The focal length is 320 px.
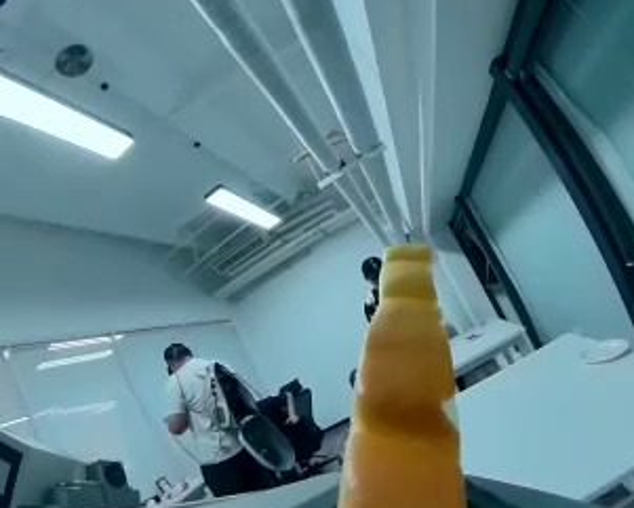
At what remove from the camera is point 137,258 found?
3.924 metres

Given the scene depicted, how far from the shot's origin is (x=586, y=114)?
760 mm

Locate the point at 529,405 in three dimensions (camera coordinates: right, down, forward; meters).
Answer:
(0.555, 0.393, 0.649)

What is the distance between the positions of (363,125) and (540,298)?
5.479ft

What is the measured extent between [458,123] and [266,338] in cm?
426.7

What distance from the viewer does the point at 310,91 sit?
8.681 ft

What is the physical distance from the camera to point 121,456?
2384 mm

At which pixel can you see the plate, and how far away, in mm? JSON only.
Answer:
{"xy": [599, 350], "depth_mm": 639}

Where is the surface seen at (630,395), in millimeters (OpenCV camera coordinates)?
(639, 268, 404)

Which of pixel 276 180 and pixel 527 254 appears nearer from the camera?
pixel 527 254

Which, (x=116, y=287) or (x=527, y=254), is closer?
(x=527, y=254)

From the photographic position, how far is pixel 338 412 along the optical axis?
4.349 meters

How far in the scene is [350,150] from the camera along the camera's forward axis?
178.9 centimetres

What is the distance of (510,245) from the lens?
2.029 m

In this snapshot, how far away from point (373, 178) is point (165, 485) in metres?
3.103

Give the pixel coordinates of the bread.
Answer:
(401,469)

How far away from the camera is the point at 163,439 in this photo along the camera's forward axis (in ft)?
9.349

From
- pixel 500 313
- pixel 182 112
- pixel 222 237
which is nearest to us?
pixel 182 112

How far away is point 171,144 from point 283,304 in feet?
9.173
